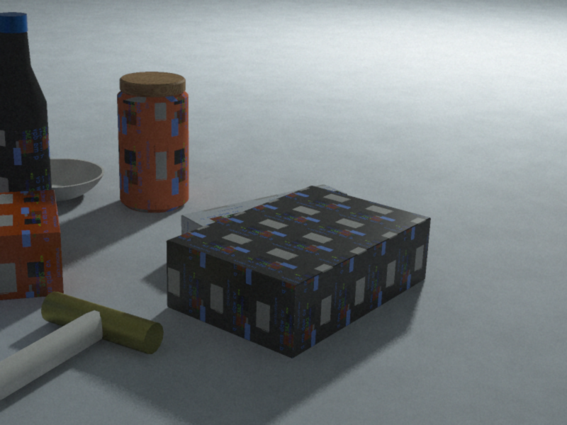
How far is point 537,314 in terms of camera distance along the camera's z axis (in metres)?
0.85

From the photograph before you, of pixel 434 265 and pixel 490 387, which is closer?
pixel 490 387

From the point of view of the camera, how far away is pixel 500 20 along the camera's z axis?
106.91 inches

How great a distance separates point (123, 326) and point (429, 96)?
1083 millimetres

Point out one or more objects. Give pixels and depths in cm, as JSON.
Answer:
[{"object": "box", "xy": [296, 267], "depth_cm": 76.5}, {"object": "hammer", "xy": [76, 338], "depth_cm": 73.3}]

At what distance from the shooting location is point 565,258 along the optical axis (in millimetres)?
979

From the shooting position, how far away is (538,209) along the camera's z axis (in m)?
1.13

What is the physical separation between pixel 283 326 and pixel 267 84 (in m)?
1.07

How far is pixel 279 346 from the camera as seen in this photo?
75.8 centimetres

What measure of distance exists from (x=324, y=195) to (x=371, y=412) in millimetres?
310

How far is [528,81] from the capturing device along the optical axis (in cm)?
187.7

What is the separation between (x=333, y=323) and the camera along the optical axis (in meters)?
0.79

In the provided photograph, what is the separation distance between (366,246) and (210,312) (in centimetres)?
14.9

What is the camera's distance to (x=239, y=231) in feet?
2.75

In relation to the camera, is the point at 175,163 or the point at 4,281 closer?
the point at 4,281

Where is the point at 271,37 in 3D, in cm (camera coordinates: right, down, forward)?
(-3.1, -43.9, 229.4)

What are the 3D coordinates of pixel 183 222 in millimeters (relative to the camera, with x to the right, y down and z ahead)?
(-103, 11, 943)
